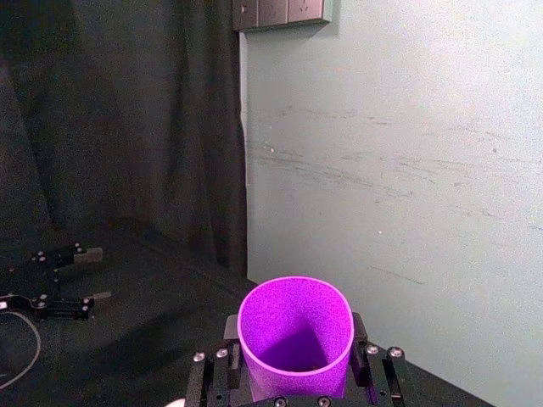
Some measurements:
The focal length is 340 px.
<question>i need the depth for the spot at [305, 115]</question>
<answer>Somewhere near 79.7 cm.</answer>
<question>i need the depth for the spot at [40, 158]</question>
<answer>Somewhere near 74.9 cm.</answer>
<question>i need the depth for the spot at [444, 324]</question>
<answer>Somewhere near 69.3 cm.</answer>
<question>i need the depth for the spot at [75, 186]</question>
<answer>Somewhere near 80.8 cm.</answer>
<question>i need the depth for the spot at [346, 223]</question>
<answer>Somewhere near 79.0 cm.</answer>
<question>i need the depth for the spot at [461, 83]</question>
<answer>Somewhere near 57.5 cm.</answer>
